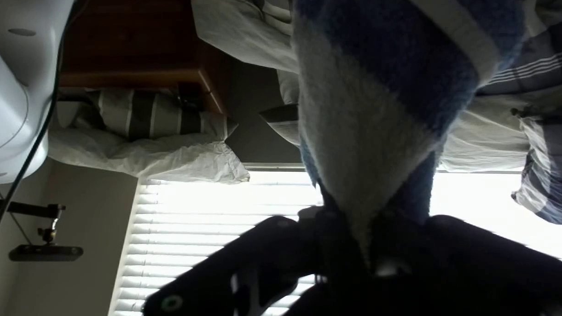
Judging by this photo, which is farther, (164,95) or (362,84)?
(164,95)

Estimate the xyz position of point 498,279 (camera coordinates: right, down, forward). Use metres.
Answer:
(0.065, 0.036, 0.100)

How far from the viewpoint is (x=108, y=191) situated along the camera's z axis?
1.53 m

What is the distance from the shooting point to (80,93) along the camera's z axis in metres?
1.19

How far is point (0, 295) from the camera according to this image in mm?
1355

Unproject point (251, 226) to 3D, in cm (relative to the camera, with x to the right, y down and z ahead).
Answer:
(-12.7, 28.9, 142.9)

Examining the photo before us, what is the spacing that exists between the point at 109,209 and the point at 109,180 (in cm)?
14.0

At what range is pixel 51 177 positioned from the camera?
5.169ft

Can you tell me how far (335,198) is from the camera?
130 mm

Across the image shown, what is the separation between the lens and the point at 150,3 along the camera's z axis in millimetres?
1224

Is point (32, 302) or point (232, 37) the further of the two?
point (32, 302)

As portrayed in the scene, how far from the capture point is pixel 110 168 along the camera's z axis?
3.720 feet

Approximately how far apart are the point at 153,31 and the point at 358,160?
1226 millimetres

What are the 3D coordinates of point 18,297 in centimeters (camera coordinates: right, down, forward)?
(-108.1, 57.7, 139.5)

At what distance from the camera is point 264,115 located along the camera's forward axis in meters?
1.03

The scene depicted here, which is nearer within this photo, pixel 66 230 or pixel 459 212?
pixel 459 212

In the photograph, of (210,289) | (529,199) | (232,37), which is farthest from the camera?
(529,199)

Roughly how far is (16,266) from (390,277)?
180.3cm

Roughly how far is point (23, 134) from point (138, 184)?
1239mm

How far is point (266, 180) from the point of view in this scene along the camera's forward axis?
58.36 inches

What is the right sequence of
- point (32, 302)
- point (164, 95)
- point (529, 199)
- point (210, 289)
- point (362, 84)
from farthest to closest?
1. point (32, 302)
2. point (164, 95)
3. point (529, 199)
4. point (362, 84)
5. point (210, 289)

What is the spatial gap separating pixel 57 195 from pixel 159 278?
0.63 m

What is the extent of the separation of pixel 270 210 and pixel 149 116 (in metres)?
0.62
